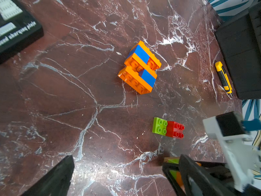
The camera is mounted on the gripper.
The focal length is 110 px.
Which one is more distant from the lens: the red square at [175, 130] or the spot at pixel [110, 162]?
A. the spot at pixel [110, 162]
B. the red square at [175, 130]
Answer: B. the red square at [175, 130]
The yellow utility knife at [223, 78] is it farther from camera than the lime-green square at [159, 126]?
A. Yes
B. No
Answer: A. Yes
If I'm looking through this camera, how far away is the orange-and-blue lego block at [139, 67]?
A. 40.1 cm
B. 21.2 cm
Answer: B. 21.2 cm
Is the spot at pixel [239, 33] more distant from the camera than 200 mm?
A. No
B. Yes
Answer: B. Yes
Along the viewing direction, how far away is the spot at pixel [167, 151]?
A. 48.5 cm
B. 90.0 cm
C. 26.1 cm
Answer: C. 26.1 cm
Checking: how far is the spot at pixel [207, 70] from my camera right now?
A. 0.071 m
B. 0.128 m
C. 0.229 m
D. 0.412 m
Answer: D. 0.412 m
